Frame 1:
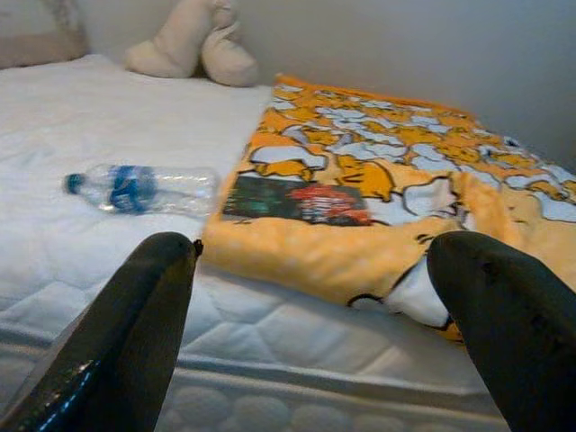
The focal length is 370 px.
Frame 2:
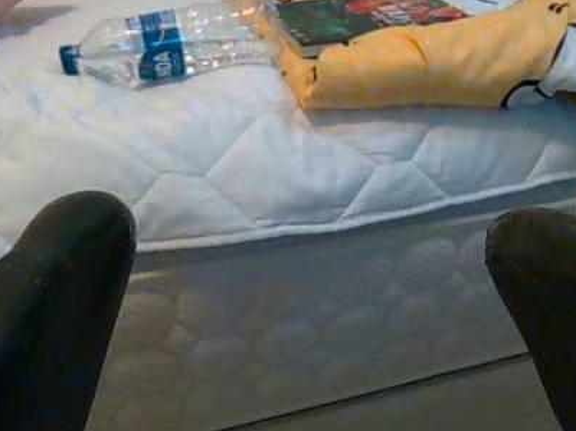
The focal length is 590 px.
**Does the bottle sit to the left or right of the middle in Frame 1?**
left

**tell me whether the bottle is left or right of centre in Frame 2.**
left

